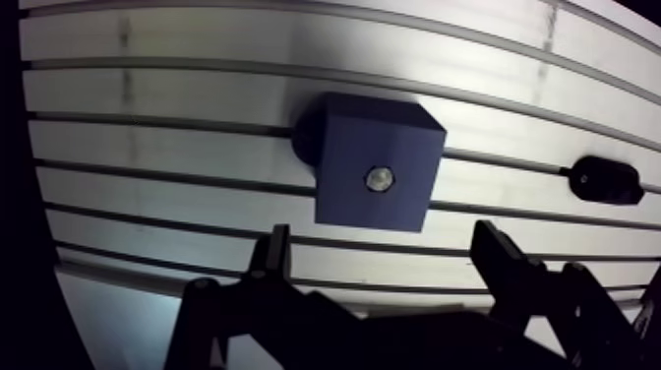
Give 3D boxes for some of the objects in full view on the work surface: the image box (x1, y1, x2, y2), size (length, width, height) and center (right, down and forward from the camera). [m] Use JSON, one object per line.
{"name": "blue box", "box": [315, 93, 446, 231], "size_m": [0.077, 0.075, 0.071], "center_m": [0.028, -0.022, 0.267]}

